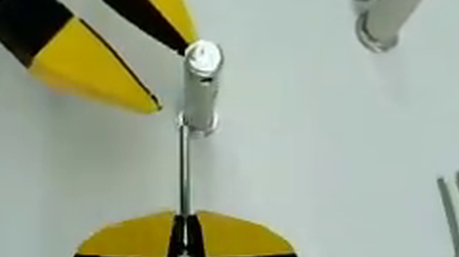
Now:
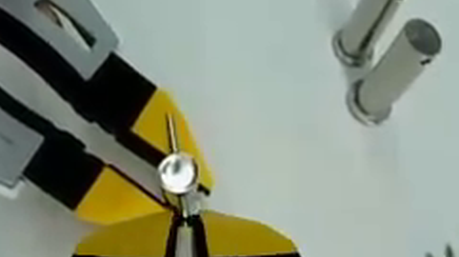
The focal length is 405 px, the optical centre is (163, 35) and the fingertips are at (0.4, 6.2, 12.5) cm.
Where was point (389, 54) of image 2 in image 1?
out of view
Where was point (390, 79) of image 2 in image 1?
[395, 5]
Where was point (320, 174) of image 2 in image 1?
[332, 95]
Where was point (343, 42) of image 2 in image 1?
out of view
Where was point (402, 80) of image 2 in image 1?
[407, 5]
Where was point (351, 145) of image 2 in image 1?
[358, 69]
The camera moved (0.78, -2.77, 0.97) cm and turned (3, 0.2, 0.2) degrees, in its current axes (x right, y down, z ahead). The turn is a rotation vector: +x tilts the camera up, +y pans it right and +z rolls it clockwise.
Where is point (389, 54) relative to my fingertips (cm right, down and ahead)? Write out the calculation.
Match in image 1: out of view, so can't triangulate
Depth ≈ 16.0 cm
Right of the camera ≈ 10.0 cm
Down from the camera ≈ 0.8 cm
From the fingertips = (right, down, depth) - fingertips = (10.0, 0.8, 16.0) - (0.4, 6.2, 12.5) = (9.6, -5.4, 3.5) cm
Between the fingers? no
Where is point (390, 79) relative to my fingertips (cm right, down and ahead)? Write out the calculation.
Match in image 1: (395, 5)
Lens distortion: too large to triangulate
Depth ≈ 16.2 cm
Right of the camera ≈ 10.2 cm
Down from the camera ≈ 2.0 cm
From the fingertips = (right, down, depth) - fingertips = (10.2, 2.0, 16.2) - (0.4, 6.2, 12.5) = (9.8, -4.2, 3.7) cm
Between the fingers? no
